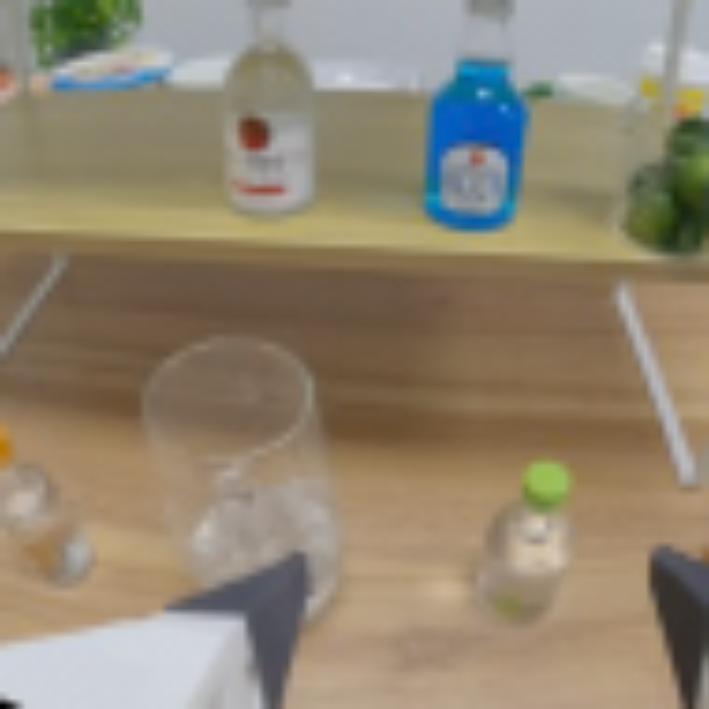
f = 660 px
straight-line distance the red label at (272, 108) to the spot at (317, 339) - 238 mm.
camera-to-wooden shelf rack at (115, 205) distance - 284 mm.
depth of the spot at (317, 339) - 460 mm.
the yellow-green cap at (548, 481) z-depth - 231 mm.
distance from camera to the red label at (272, 108) - 237 mm.
the spot at (466, 563) depth estimate - 321 mm.
